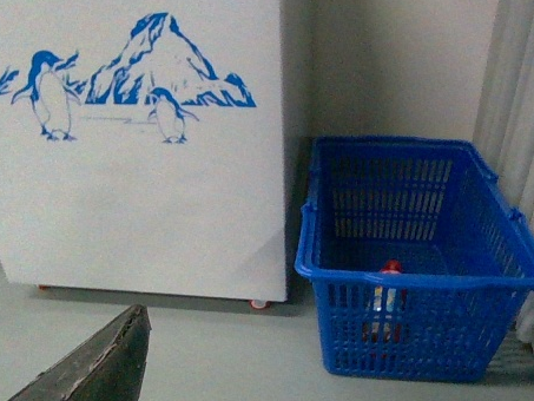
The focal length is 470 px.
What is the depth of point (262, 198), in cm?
73.5
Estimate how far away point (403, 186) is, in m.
0.978
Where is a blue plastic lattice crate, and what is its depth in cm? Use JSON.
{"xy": [452, 336], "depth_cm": 70.2}
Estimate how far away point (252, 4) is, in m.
0.581
